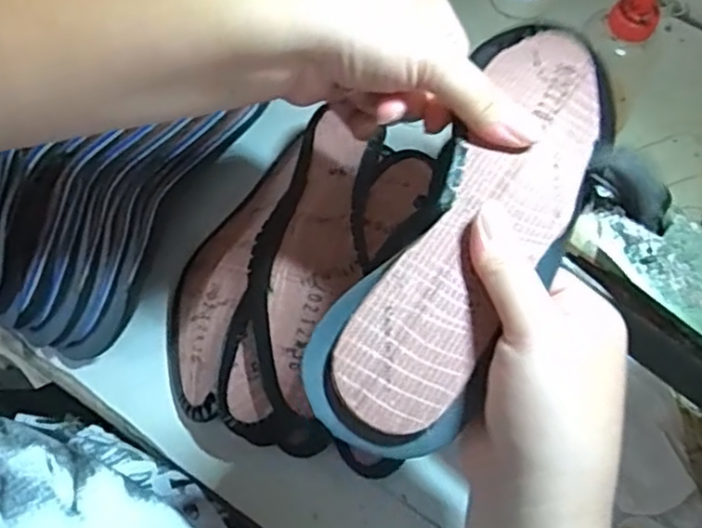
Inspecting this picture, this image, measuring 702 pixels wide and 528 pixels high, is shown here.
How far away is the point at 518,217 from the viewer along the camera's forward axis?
29.3 cm

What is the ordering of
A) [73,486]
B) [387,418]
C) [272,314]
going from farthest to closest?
[272,314]
[73,486]
[387,418]

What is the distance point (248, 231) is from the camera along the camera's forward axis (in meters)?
0.462

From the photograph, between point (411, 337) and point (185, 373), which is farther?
point (185, 373)

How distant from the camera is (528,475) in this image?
241 mm

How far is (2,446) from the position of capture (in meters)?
0.277

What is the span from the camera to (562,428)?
9.54 inches

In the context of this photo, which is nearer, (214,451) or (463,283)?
(463,283)

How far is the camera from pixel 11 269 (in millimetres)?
451

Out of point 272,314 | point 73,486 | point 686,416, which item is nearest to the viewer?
point 73,486

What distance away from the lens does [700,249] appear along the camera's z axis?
29.5 centimetres

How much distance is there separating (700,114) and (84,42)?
464mm

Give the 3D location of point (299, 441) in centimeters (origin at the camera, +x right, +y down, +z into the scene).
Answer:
(-3.3, 11.4, 43.5)

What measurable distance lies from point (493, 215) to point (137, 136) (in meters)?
0.301

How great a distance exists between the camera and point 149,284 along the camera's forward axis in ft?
1.627

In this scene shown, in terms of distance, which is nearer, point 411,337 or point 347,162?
point 411,337

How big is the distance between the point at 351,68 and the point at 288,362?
190 mm

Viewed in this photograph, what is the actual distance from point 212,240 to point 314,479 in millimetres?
179

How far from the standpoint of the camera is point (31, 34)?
0.845 ft

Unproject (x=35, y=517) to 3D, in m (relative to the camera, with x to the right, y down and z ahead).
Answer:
(-0.126, 0.101, 0.271)

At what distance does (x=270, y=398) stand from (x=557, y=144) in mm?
226

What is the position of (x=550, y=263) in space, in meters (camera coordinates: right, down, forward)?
(0.086, 0.000, 0.291)

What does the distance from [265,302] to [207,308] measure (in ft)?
0.190
